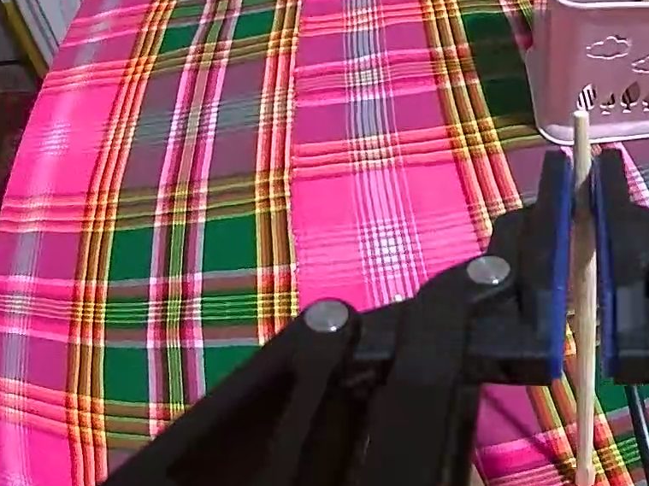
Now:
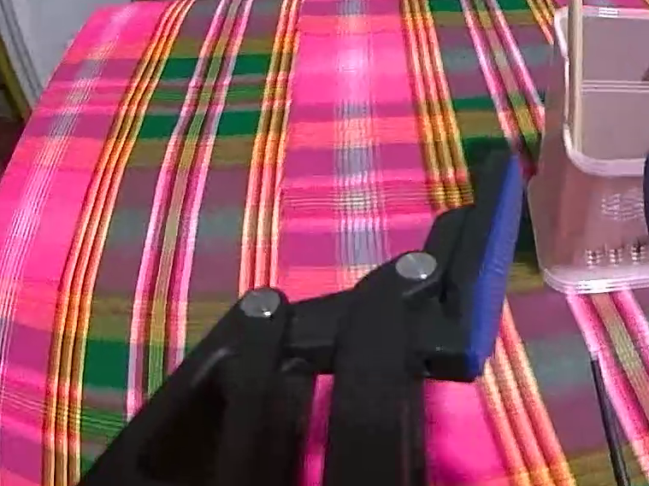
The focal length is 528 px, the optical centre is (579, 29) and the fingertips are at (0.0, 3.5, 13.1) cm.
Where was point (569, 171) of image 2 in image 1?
[553, 14]
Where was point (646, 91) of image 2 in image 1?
out of view
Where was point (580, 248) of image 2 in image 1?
[570, 97]
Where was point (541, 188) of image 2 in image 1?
[538, 58]
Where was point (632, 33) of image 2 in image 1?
out of view
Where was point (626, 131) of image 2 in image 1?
out of view
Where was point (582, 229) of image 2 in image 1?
[570, 75]
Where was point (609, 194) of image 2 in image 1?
[593, 40]
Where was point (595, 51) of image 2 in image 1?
out of view
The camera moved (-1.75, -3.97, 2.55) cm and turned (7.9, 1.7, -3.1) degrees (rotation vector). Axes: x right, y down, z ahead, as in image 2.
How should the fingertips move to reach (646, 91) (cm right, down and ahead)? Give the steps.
Same point in image 1: out of view, so can't triangulate
Depth ~ 27.7 cm
Right of the camera = (x - centre x) * depth / focal length = (646 - 579) * 27.7 / 528 = 3.5 cm
Down from the camera = (y - centre y) * depth / focal length = (91 - 29) * 27.7 / 528 = 3.3 cm
Offset = (right, down, depth) - fingertips = (3.5, 3.3, 27.7) - (0.0, 3.5, 13.1) = (3.5, -0.2, 14.6) cm
If I closed now, would that point be between the fingertips? no
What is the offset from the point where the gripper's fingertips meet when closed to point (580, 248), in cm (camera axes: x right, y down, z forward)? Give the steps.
Same point in image 1: (570, 97)
Lens distortion: too large to triangulate
Depth ~ 27.5 cm
Right of the camera ~ 0.1 cm
Down from the camera ~ 12.2 cm
Offset = (right, down, depth) - fingertips = (0.1, 12.2, 27.5) - (0.0, 3.5, 13.1) = (0.1, 8.7, 14.4) cm
If I closed now, would that point be between the fingertips? no
